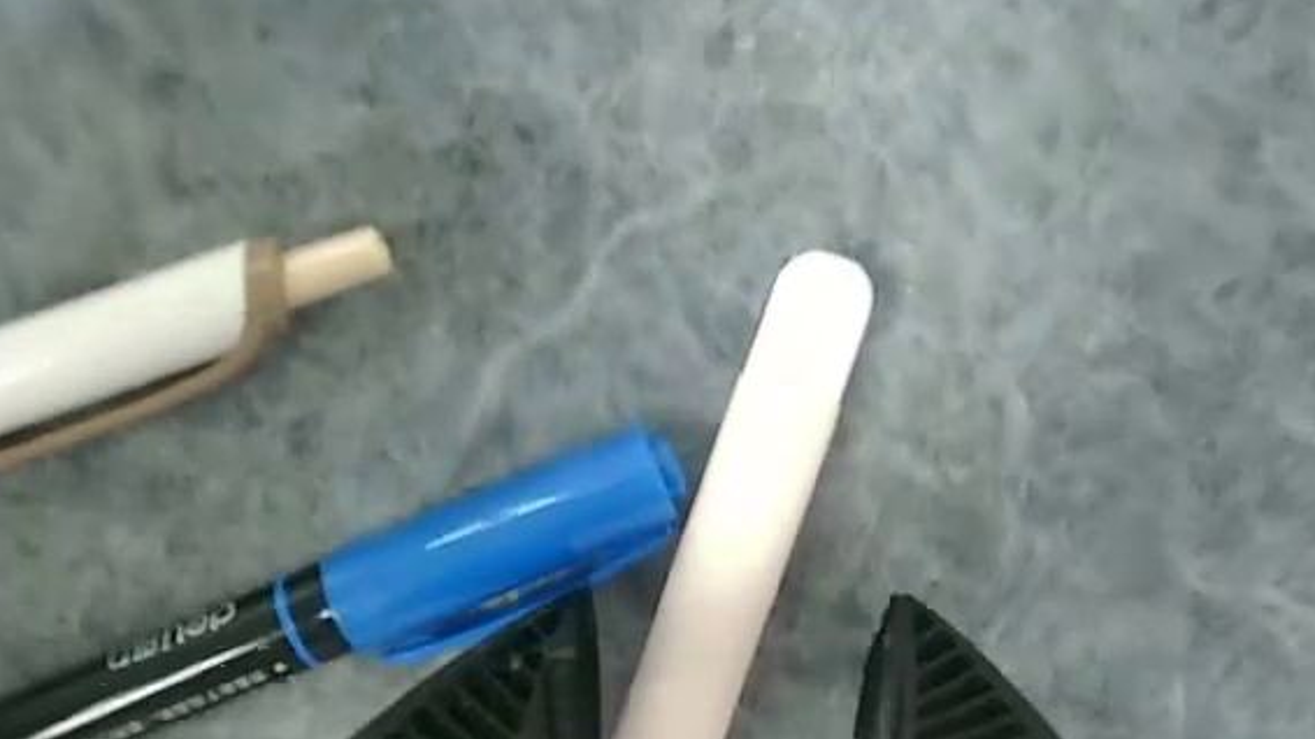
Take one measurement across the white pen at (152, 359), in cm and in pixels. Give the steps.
Actual span ≈ 1.4 cm
Edge pixels: (125, 282), (170, 407)
Span in pixels = √((170 − 125)² + (407 − 282)²) = 133 px
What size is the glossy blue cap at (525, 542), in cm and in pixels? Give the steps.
Actual span ≈ 4.2 cm
Edge pixels: (340, 625), (681, 473)
Span in pixels = √((681 − 340)² + (625 − 473)²) = 373 px
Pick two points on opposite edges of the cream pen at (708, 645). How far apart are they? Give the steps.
Actual span ≈ 1.2 cm
Edge pixels: (654, 627), (749, 660)
Span in pixels = √((749 − 654)² + (660 − 627)²) = 101 px
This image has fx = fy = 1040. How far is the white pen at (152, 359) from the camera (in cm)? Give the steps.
Distance = focal length × actual span ÷ span in pixels = 1040 × 1.4 ÷ 133 = 10.9 cm
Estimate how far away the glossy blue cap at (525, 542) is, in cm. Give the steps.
Distance = focal length × actual span ÷ span in pixels = 1040 × 4.2 ÷ 373 = 11.7 cm
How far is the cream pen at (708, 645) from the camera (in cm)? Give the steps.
Distance = focal length × actual span ÷ span in pixels = 1040 × 1.2 ÷ 101 = 12.4 cm
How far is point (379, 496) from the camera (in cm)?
12.7
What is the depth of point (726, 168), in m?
0.130
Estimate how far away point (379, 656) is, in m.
0.124
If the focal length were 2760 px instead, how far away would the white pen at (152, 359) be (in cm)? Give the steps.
Distance = focal length × actual span ÷ span in pixels = 2760 × 1.4 ÷ 133 = 29.1 cm
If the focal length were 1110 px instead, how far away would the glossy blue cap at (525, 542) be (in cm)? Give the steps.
Distance = focal length × actual span ÷ span in pixels = 1110 × 4.2 ÷ 373 = 12.5 cm
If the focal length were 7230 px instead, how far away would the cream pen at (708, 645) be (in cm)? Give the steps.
Distance = focal length × actual span ÷ span in pixels = 7230 × 1.2 ÷ 101 = 85.9 cm
